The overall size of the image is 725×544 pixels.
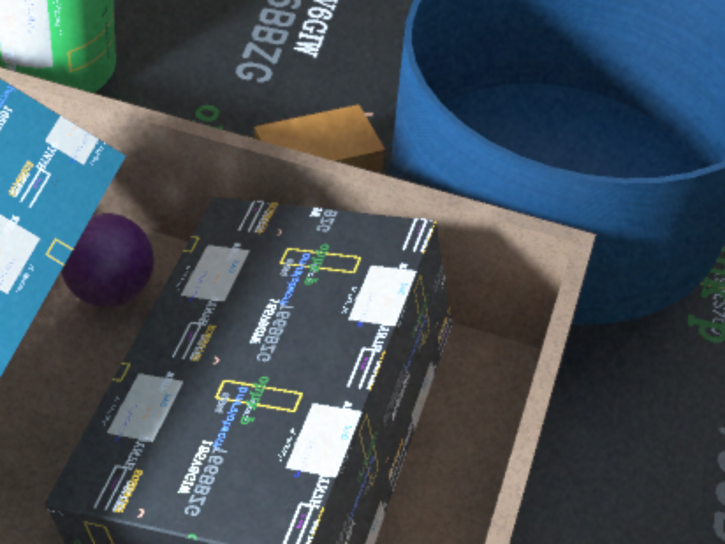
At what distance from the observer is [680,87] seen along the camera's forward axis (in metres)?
0.724

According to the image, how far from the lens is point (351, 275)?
55.5 centimetres

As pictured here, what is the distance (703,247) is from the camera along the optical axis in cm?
64.3

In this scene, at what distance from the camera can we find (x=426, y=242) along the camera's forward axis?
22.13 inches

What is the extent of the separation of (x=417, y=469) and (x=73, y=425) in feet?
0.482

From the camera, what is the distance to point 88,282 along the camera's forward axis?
605mm

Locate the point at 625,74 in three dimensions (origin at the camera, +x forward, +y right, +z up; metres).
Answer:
(0.742, 0.136, 0.103)

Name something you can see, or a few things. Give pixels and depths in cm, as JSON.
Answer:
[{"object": "pot", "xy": [586, 87], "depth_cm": 75.7}, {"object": "ball", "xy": [109, 261], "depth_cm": 60.2}]

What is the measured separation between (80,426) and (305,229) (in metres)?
0.129

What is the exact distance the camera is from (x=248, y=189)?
62.4 centimetres

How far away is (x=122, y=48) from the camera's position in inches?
29.78

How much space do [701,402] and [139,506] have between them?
270 mm

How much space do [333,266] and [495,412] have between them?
0.108 meters

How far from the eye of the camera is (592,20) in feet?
2.381

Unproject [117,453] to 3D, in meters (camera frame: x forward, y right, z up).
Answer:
(0.506, -0.090, -0.067)
